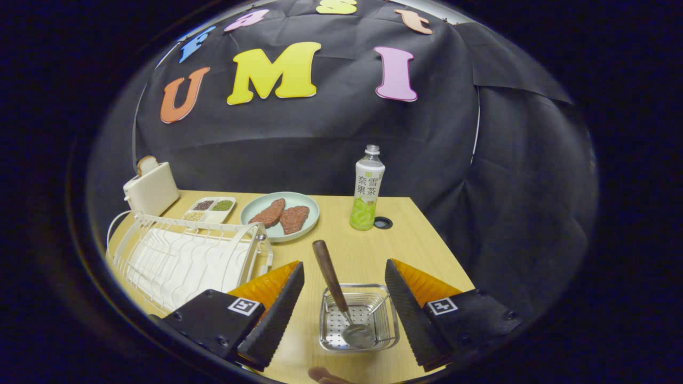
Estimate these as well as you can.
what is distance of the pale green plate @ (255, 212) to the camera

41.6 cm

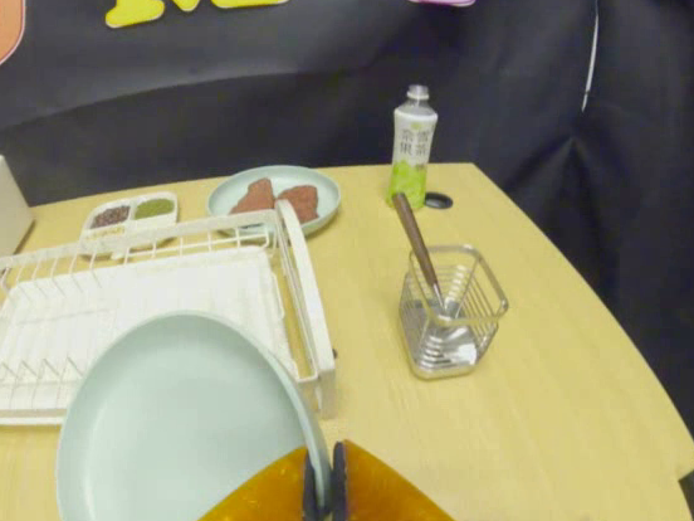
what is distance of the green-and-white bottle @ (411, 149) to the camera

54.5 cm

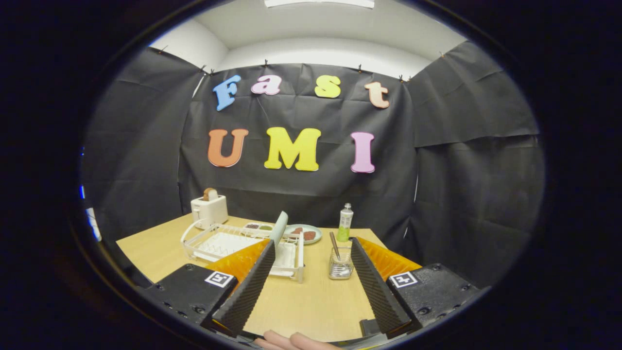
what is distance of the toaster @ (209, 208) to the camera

59.5 cm

